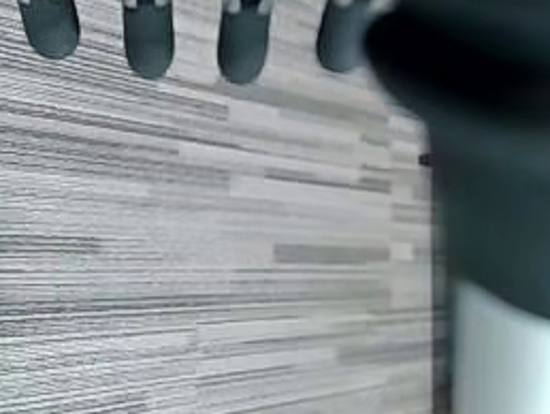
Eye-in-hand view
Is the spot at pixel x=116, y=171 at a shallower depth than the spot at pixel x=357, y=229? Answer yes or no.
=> Yes.
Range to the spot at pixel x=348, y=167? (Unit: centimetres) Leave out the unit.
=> 114.5
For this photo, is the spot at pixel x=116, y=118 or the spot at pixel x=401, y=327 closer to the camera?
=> spot at pixel x=116, y=118
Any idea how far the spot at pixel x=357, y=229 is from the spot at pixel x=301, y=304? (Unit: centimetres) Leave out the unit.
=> 18.5
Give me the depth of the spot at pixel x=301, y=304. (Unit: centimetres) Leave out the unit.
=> 104.8
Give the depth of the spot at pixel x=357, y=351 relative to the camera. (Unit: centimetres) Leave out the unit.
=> 114.8
